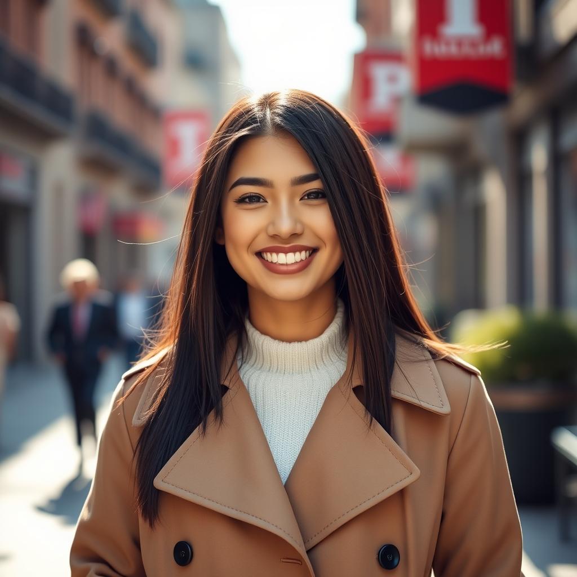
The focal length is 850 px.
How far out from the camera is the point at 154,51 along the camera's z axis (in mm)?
30141

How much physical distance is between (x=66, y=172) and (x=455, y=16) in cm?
1501

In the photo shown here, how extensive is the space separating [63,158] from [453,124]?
11.3 metres

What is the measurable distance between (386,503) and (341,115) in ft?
3.44

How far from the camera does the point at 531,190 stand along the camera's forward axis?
10.6 metres

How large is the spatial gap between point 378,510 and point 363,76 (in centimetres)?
1224

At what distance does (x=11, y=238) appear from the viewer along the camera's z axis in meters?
18.5

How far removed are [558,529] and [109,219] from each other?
22597 mm

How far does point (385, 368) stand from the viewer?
7.54 feet

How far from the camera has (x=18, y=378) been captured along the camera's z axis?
1636cm

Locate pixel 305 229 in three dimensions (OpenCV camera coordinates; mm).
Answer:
(45, -158, 2297)

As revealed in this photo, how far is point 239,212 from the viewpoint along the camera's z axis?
2.33 meters

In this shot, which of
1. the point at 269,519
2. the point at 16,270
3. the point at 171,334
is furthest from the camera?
the point at 16,270

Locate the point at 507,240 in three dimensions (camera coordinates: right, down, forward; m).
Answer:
(2.79, -0.62, 10.91)

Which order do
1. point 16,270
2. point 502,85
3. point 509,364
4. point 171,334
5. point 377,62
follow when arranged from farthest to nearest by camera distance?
point 16,270 → point 377,62 → point 502,85 → point 509,364 → point 171,334

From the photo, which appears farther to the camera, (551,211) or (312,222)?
(551,211)

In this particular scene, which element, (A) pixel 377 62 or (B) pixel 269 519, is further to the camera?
(A) pixel 377 62

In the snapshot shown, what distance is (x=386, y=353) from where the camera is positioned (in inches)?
92.0

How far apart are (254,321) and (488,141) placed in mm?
9271

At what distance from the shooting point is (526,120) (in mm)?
10141

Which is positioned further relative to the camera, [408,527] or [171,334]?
[171,334]

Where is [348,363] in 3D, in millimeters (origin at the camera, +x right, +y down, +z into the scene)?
(168, 210, 2385)

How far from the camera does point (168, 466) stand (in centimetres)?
220
